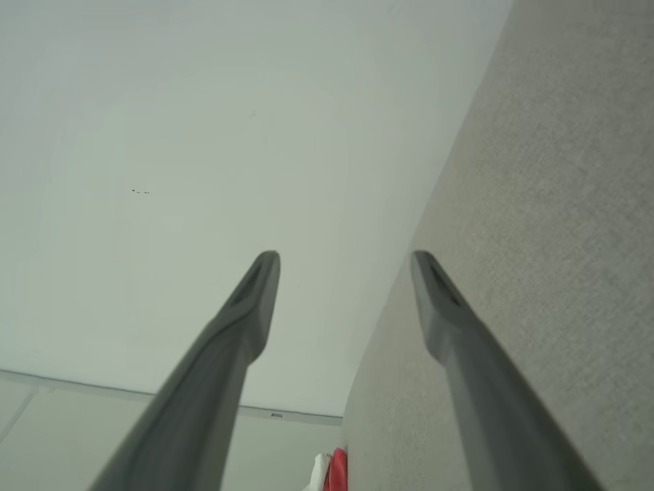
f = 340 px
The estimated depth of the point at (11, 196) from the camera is 71.5 centimeters.
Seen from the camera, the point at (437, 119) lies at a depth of 56.7 centimeters.
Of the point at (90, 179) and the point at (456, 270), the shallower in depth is the point at (456, 270).
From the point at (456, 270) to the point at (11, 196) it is 90.6 centimeters.
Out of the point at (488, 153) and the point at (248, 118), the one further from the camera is the point at (248, 118).
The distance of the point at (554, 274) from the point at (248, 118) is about 54.5 centimeters.
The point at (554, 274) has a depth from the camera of 18.5 centimeters.
